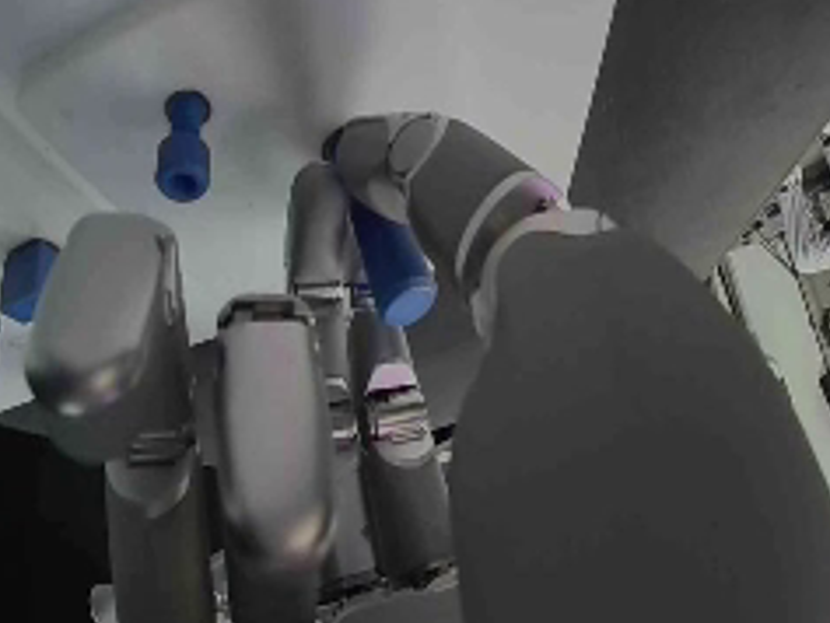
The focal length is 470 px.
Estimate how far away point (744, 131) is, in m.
0.214
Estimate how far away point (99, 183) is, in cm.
11.4
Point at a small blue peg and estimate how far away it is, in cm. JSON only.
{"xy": [187, 141], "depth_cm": 9.7}
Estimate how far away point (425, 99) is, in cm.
13.5
